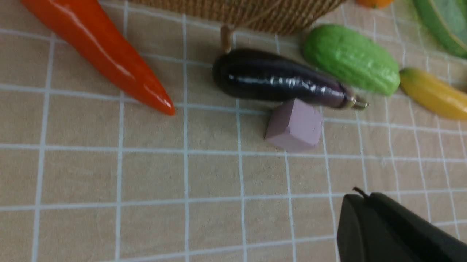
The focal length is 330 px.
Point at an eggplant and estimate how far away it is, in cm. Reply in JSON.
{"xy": [281, 81], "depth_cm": 27.1}
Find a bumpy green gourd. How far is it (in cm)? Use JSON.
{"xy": [350, 58], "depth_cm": 32.0}
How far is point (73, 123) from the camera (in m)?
0.234
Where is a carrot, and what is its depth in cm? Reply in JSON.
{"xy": [101, 55], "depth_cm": 23.1}
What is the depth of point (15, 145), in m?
0.214
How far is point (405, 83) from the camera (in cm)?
41.0
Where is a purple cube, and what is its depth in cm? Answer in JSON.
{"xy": [295, 125], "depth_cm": 27.3}
